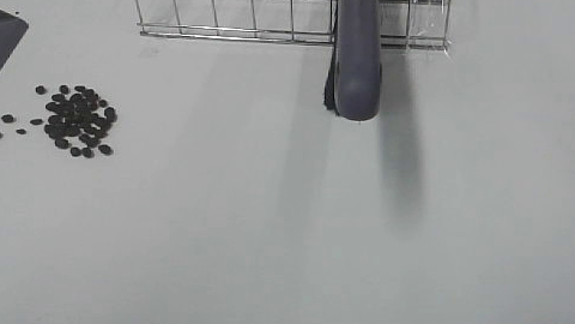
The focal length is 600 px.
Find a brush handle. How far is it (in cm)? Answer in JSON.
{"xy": [358, 33], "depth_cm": 35.6}
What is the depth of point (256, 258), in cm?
42.2
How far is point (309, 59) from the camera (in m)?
0.57
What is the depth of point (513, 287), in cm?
41.0
